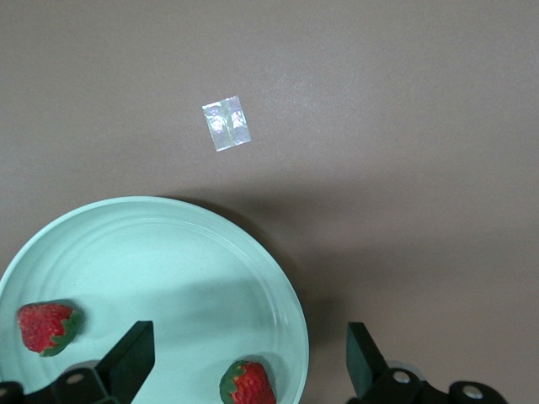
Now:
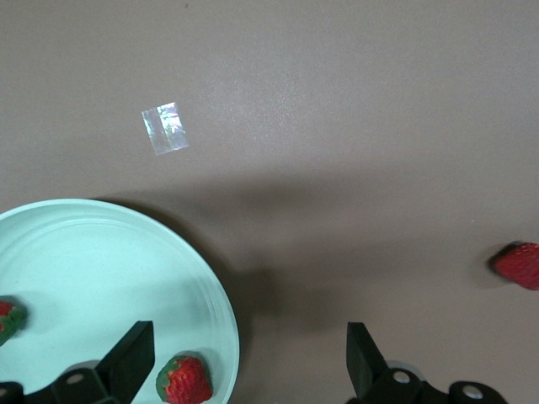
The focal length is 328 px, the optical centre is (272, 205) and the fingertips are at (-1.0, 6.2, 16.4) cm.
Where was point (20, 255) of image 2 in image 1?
[79, 257]
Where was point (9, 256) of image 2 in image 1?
[68, 258]
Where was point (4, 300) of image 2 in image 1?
[64, 303]
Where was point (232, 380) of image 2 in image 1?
[301, 386]
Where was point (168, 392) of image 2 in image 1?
[235, 399]
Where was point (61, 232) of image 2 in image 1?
[120, 233]
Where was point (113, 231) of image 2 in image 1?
[173, 230]
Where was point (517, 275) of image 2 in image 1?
out of view
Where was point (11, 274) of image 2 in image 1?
[69, 277]
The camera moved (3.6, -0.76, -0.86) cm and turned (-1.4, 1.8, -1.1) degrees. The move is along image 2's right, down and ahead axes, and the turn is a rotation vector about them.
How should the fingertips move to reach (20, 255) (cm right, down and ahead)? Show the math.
In image 1: (79, 257)
Lens distortion: small
With the camera's turn undone = (79, 257) rotated by (1.4, -1.8, 1.1) degrees = (65, 246)
Shift in x = 65 − 20 = 45 px
Pixels from centre = 65 − 272 = -207 px
Depth = (focal length × move right − pixels from centre × move ahead) / shift = (328 × 3.6 − (-207) × (-0.86)) / 45 = (1180.8 − 178.02) / 45 = 1002.78 / 45 = 22.3 cm
Right of the camera ≈ -17.4 cm
Down from the camera ≈ 3.4 cm
Offset = (right, down, depth) − fingertips = (-17.4, 3.4, 22.3) − (-1.0, 6.2, 16.4) = (-16.4, -2.8, 5.9) cm
Between the fingers? no
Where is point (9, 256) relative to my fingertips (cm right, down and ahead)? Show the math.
In image 1: (68, 258)
Lens distortion: small
With the camera's turn undone = (68, 258) rotated by (1.4, -1.8, 1.1) degrees = (53, 247)
Shift in x = 53 − 9 = 44 px
Pixels from centre = 53 − 272 = -219 px
Depth = (focal length × move right − pixels from centre × move ahead) / shift = (328 × 3.6 − (-219) × (-0.86)) / 44 = (1180.8 − 188.34) / 44 = 992.46 / 44 = 22.6 cm
Right of the camera ≈ -18.4 cm
Down from the camera ≈ 3.5 cm
Offset = (right, down, depth) − fingertips = (-18.4, 3.5, 22.6) − (-1.0, 6.2, 16.4) = (-17.4, -2.7, 6.2) cm
Between the fingers? no
